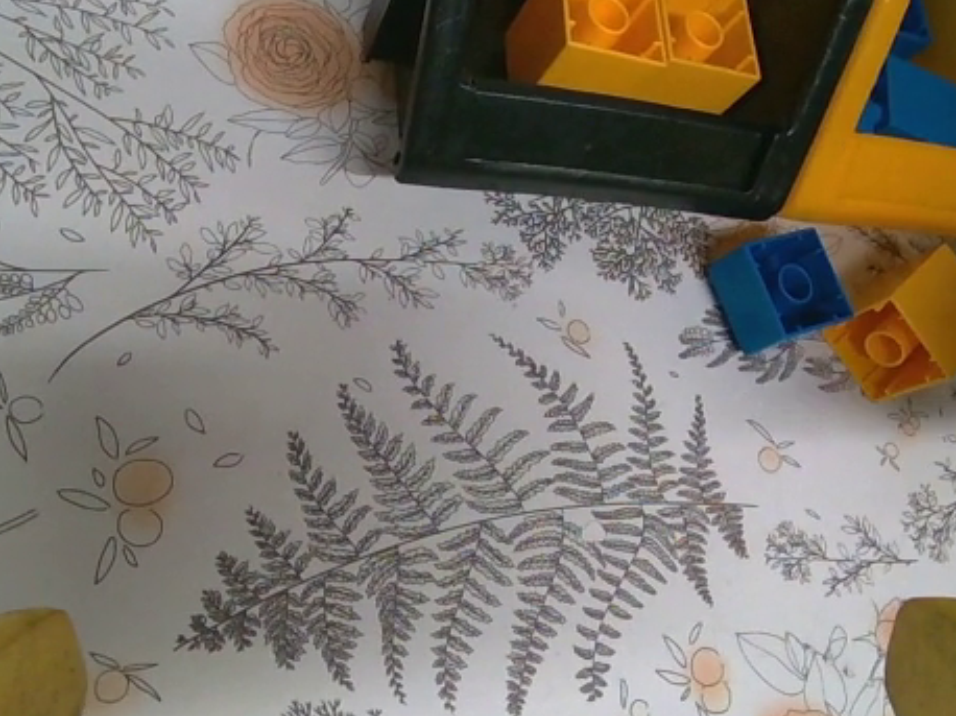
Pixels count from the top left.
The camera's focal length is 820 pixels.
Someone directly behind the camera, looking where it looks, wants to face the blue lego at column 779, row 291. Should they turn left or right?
right

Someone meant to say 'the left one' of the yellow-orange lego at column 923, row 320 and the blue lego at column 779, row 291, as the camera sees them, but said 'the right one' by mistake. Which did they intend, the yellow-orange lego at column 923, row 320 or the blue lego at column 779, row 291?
the blue lego

